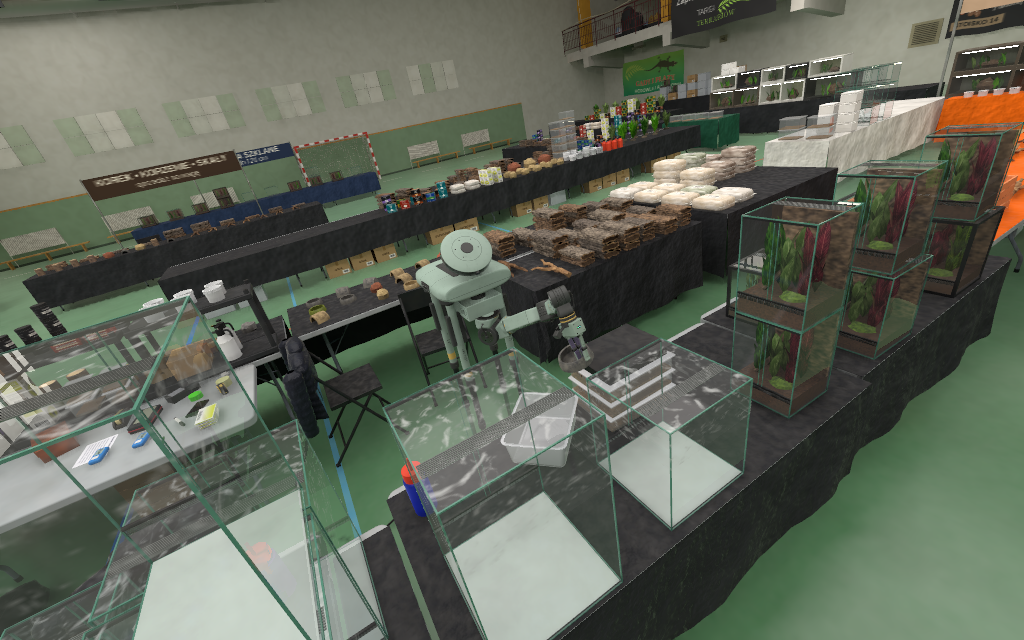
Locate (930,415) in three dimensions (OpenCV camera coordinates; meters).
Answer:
(2.385, 0.544, 2.382)

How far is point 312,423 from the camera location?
256.4 cm

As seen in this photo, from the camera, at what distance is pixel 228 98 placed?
16.89 m

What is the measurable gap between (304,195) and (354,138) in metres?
7.08

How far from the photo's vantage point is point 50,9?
533.62 inches

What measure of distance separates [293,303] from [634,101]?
1495.9cm

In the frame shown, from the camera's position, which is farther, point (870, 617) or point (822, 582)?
point (822, 582)

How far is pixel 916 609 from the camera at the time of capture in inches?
63.39

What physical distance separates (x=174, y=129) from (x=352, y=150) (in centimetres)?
663.3

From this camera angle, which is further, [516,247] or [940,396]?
[516,247]

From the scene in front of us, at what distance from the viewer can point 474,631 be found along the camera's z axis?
1.15m

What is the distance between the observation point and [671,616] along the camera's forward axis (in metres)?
1.41

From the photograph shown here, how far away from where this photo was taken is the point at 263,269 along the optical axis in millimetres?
6317

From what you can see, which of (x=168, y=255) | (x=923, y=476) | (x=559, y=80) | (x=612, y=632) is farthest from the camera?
(x=559, y=80)

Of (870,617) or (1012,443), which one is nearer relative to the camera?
(870,617)

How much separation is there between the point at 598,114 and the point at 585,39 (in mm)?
7274

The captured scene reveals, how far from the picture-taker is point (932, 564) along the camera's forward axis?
5.684 feet

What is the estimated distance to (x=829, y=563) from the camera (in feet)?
5.93

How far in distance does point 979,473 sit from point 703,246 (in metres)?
2.63

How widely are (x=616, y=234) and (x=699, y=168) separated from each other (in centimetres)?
230.3

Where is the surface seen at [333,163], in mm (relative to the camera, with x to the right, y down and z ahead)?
(-8333, -7306, 19509)

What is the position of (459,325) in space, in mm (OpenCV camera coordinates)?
(-269, 28, 2141)

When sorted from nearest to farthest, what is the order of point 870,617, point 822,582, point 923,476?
point 870,617
point 822,582
point 923,476
